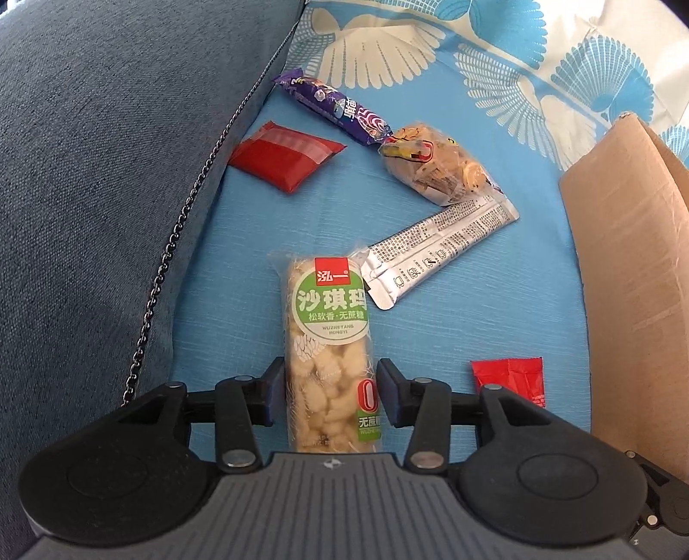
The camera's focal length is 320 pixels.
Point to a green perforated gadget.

no green perforated gadget in view

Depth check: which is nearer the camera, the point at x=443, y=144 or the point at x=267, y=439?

the point at x=267, y=439

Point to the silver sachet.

x=439, y=253

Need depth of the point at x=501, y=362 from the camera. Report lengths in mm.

188 mm

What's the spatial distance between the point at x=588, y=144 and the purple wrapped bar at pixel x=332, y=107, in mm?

405 mm

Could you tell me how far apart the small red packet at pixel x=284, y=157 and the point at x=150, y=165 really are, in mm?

122 mm

